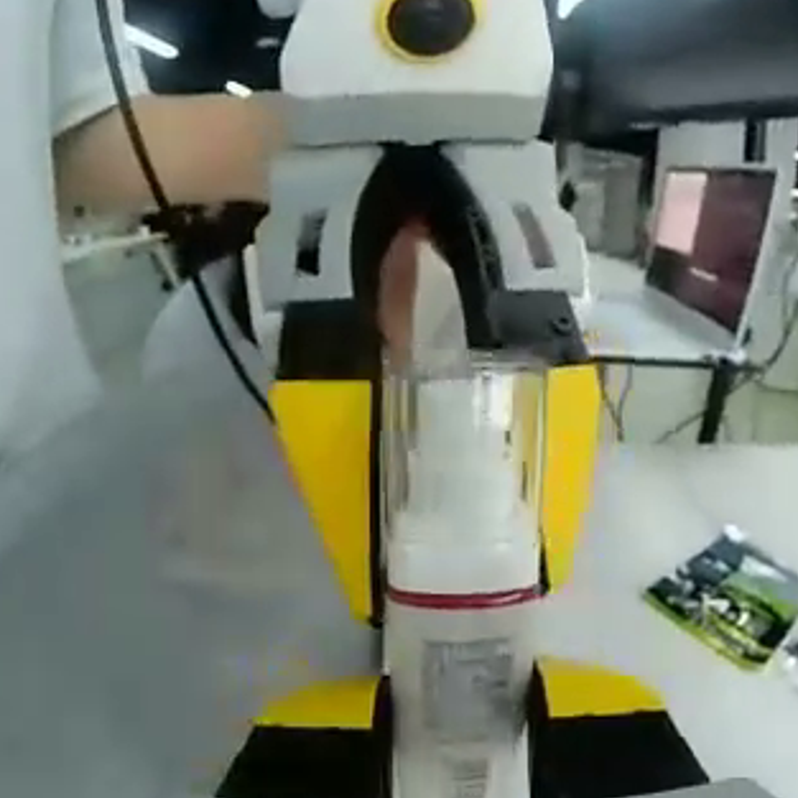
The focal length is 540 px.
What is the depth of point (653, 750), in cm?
7.3
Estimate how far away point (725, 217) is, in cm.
63.2
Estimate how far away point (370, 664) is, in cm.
32.2
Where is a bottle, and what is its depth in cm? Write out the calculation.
Location: (462, 411)
Edges: (389, 597), (536, 599)
Apparent span = sqrt((536 - 389)**2 + (599 - 597)**2) = 147 px
Physical span ~ 2.5 cm
Depth = focal length * physical span / apparent span = 540 * 2.5 / 147 = 9.2 cm
